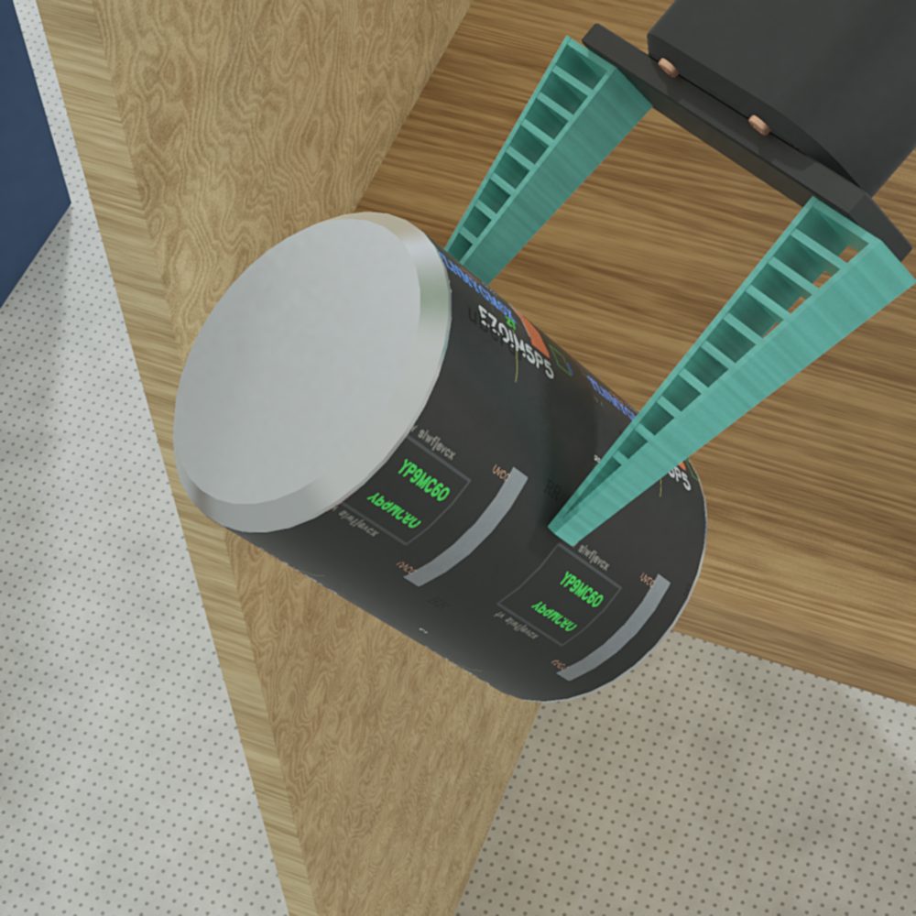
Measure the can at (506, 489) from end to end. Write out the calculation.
Physical span ≈ 12.6 cm
Endpoints: (212, 312), (688, 598)
Span in the image = √((688 - 212)² + (598 - 312)²) = 555 px
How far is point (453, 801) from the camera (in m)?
1.412
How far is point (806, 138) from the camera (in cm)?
40.0
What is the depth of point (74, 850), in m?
1.584
